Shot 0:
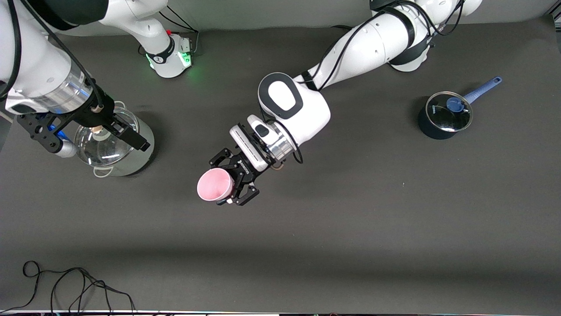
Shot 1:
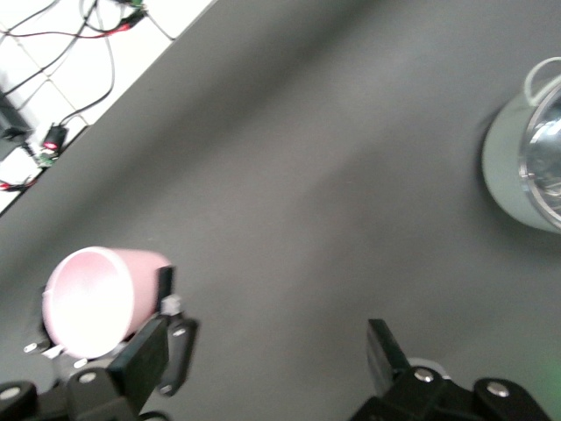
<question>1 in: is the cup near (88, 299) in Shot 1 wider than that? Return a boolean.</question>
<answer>true</answer>
